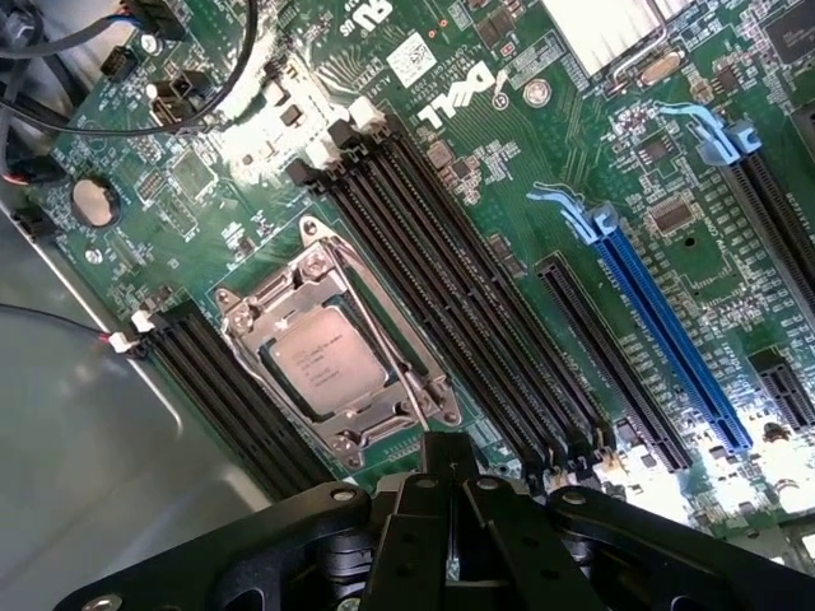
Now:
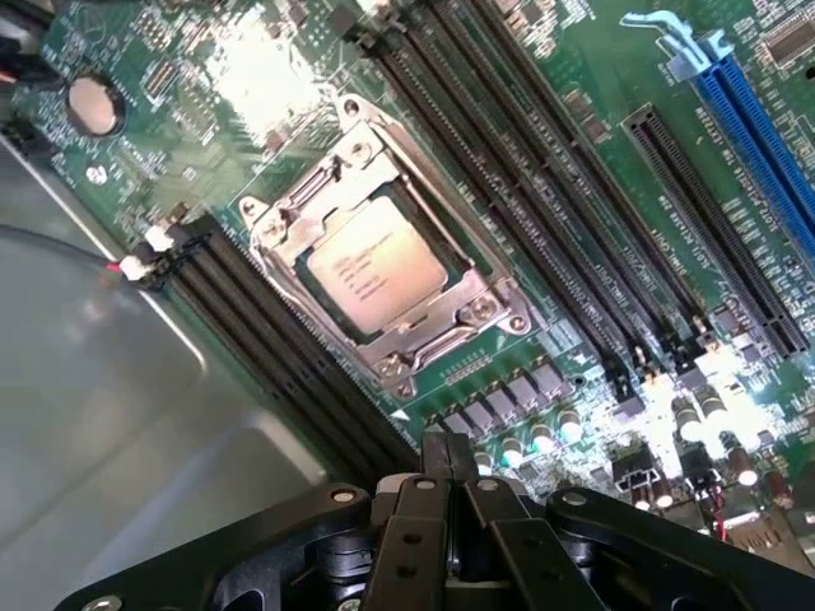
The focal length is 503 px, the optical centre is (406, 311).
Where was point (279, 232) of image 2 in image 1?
[247, 322]
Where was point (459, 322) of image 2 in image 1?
[399, 412]
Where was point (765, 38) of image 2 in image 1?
[651, 211]
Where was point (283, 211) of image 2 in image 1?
[250, 306]
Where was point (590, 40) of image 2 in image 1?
[509, 195]
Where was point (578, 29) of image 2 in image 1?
[499, 186]
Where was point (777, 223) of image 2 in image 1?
[667, 357]
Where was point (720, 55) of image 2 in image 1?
[605, 232]
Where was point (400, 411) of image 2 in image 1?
[350, 478]
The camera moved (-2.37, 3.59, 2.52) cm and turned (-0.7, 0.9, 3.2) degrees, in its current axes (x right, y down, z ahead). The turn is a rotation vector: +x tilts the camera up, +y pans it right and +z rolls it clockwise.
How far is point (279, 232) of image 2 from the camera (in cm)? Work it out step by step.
Match in image 1: (247, 322)
Lens distortion: small
With the camera's turn undone = (247, 322) rotated by (0.7, -0.9, -3.2) degrees = (239, 325)
Disparity in y = 325 − 232 = 93 px
Pixels from centre = 325 − 311 = 14 px
Depth = (focal length × move down − pixels from centre × move ahead) / disparity = (503 × 3.59 − 14 × 2.52) / 93 = (1805.77 − 35.28) / 93 = 1770.49 / 93 = 19.0 cm
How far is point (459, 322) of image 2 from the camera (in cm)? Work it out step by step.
Match in image 1: (399, 412)
Lens distortion: small
With the camera's turn undone = (399, 412) rotated by (0.7, -0.9, -3.2) degrees = (397, 406)
Disparity in y = 406 − 322 = 84 px
Pixels from centre = 406 − 311 = 95 px
Depth = (focal length × move down − pixels from centre × move ahead) / disparity = (503 × 3.59 − 95 × 2.52) / 84 = (1805.77 − 239.4) / 84 = 1566.37 / 84 = 18.6 cm
